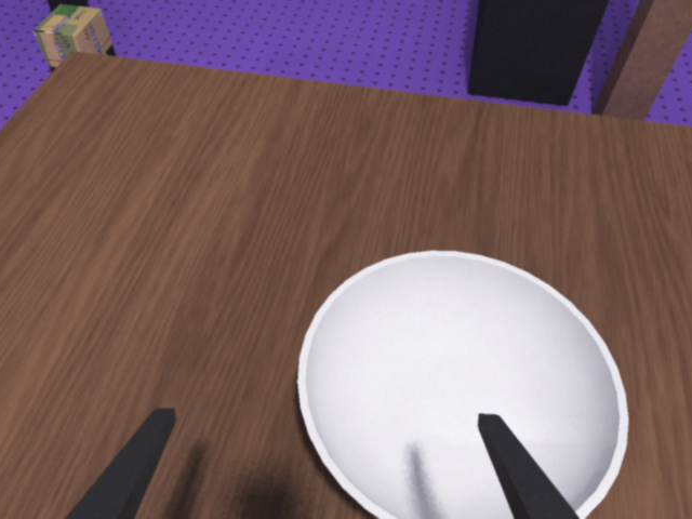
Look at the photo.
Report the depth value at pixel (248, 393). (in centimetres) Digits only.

26.8

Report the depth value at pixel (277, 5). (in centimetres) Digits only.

206.9

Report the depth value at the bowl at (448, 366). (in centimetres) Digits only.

27.5

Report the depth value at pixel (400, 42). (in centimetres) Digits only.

192.0

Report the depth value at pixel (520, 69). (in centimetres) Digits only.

164.4

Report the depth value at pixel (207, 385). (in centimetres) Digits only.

26.9

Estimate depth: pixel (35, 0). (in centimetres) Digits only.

208.7

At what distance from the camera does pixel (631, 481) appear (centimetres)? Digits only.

24.7

